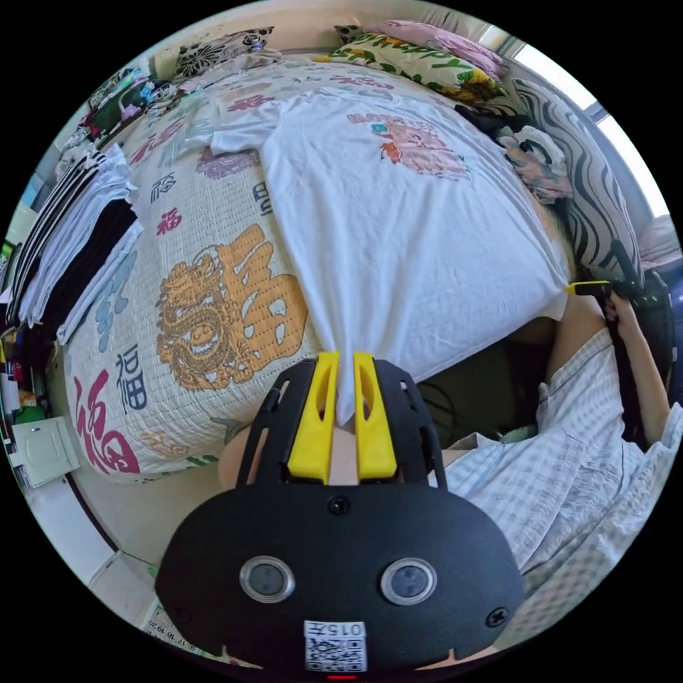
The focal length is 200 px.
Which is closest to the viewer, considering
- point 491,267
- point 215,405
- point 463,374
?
point 215,405

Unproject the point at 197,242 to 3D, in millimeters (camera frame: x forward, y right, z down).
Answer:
(177, -177, -127)

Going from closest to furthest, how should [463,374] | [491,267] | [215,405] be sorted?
1. [215,405]
2. [491,267]
3. [463,374]

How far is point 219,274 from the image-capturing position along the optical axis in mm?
180

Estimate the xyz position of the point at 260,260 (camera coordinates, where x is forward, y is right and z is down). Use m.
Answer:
(0.187, -0.091, -0.093)

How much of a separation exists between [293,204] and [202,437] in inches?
11.58

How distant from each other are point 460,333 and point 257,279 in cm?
23.9

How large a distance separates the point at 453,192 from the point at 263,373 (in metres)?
0.360

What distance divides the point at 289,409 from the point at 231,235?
215mm

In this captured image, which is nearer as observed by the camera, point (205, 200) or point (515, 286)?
point (205, 200)

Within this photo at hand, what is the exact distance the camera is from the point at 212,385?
17.3cm

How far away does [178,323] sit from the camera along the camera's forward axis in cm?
16.8

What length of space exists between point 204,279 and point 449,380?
81.3cm

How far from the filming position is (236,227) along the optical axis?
186 mm

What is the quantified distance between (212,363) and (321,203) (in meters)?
0.211

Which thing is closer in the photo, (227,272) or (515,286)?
(227,272)

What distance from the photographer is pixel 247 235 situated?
0.612 feet

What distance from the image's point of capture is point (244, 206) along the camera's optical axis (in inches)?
7.36

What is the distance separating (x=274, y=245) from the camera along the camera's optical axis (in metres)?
0.190

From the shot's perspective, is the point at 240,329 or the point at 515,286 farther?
the point at 515,286

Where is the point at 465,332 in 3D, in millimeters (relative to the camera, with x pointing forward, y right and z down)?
(222, 148, -20)

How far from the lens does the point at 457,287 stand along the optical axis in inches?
8.32

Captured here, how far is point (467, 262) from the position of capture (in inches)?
8.48
